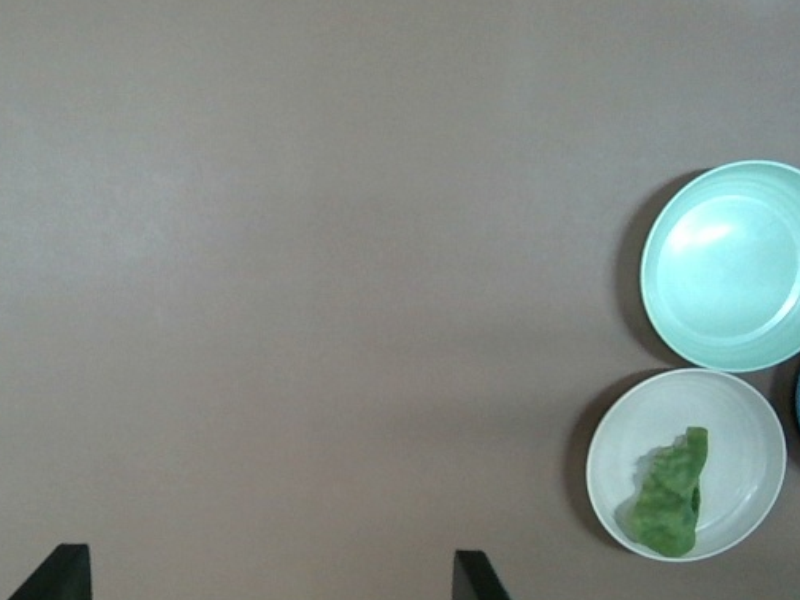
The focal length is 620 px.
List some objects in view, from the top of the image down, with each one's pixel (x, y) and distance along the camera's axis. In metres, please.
white plate: [743, 476]; 0.618 m
green lettuce leaf: [664, 516]; 0.599 m

